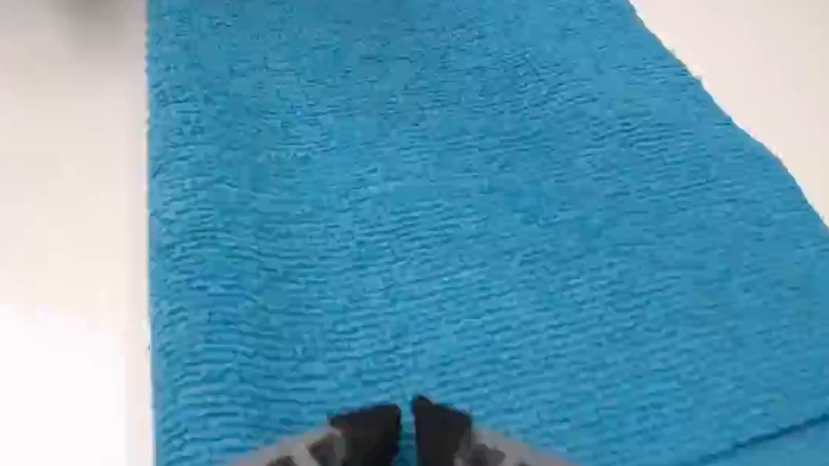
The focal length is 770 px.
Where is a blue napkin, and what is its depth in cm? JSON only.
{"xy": [440, 171], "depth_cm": 17.9}
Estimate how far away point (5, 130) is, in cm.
18.8
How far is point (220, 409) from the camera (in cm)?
12.4
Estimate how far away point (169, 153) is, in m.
0.173
